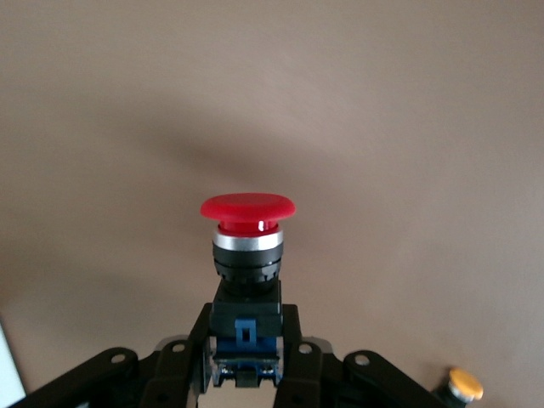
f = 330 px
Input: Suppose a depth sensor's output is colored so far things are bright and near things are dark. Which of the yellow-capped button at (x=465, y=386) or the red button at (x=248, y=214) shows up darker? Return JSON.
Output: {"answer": "the red button"}
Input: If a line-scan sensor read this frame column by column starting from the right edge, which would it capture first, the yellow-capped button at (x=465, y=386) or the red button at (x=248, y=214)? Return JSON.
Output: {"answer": "the yellow-capped button"}
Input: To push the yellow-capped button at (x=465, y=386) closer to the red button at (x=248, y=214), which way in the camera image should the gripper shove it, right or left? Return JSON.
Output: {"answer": "left"}
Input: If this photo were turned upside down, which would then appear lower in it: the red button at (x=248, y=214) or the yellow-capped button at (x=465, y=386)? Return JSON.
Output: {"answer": "the red button"}
